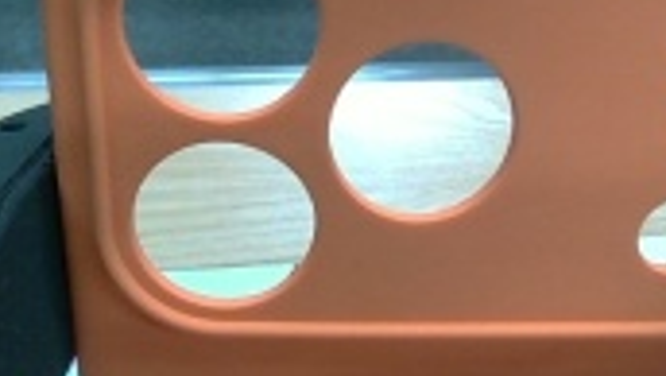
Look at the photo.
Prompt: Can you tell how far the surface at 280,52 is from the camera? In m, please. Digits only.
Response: 1.349

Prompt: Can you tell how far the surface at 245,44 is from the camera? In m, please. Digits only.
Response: 1.349

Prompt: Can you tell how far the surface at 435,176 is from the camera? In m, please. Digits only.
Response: 0.333

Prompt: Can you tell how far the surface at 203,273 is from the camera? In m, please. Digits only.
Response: 0.288

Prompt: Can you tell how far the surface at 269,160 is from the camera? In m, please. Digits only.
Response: 0.322

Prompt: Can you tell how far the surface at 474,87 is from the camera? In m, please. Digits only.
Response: 0.368

